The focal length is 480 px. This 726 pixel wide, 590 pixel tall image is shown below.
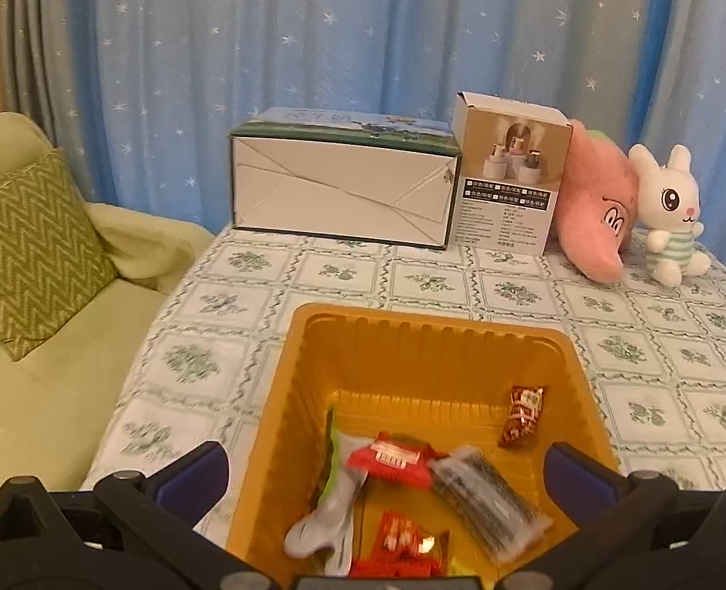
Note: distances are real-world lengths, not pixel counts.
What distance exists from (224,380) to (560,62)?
72.5 centimetres

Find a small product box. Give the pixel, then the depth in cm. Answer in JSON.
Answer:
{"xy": [507, 179], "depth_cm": 56.1}

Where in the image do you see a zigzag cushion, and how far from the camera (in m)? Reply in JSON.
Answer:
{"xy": [12, 244], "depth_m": 0.836}

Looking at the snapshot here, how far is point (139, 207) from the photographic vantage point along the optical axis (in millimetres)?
1185

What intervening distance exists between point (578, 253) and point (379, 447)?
405mm

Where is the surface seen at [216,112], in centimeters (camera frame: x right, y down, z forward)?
(-32.6, -40.6, 98.4)

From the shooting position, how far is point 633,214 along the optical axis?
57.6 centimetres

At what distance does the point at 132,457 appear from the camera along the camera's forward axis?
30.1 cm

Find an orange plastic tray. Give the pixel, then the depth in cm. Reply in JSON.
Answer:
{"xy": [432, 335], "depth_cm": 35.7}

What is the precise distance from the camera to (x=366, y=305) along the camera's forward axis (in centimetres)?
47.7

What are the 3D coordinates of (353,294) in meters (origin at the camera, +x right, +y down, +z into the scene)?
(-0.010, -0.001, 0.492)

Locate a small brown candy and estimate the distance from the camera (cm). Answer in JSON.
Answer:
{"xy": [523, 415], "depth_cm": 33.2}

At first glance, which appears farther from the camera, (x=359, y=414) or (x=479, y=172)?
(x=479, y=172)

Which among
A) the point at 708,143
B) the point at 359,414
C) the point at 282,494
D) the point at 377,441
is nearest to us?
the point at 282,494

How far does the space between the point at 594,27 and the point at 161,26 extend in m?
0.90

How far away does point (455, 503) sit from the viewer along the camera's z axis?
0.28 meters

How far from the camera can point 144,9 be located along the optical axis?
0.90 metres

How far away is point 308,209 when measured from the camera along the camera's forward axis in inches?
22.83

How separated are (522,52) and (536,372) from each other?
2.072 ft

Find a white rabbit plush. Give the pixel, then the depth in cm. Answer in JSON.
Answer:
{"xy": [672, 212], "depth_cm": 52.7}

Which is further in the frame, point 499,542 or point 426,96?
point 426,96

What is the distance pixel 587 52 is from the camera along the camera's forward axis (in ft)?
2.11

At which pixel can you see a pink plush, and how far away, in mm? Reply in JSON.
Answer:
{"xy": [597, 212], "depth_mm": 568}
